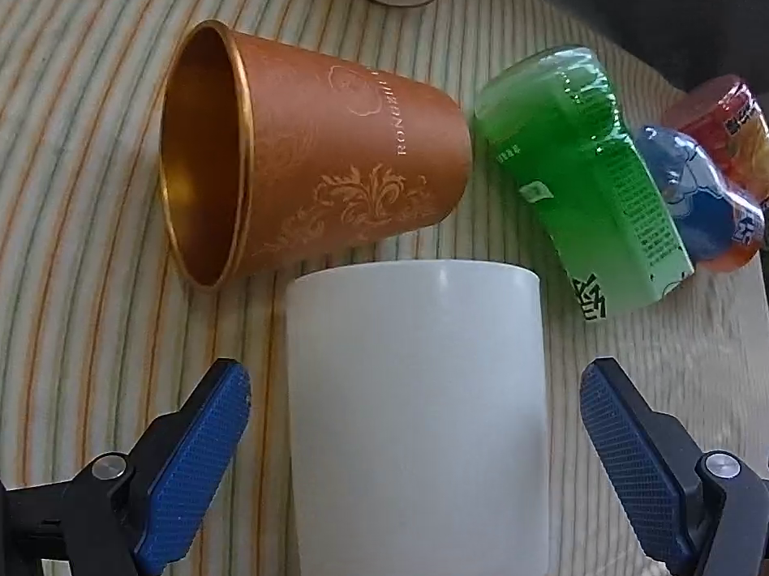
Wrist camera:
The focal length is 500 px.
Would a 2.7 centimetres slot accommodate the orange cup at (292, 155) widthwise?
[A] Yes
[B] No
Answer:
[B]
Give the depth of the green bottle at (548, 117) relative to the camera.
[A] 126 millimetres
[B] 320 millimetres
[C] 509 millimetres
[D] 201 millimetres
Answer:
[D]
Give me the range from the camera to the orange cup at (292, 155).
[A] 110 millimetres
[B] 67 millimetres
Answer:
[A]
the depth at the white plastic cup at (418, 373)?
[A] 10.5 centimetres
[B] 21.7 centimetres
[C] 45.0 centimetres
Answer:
[A]
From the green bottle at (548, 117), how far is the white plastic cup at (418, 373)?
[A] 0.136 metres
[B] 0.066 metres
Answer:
[A]
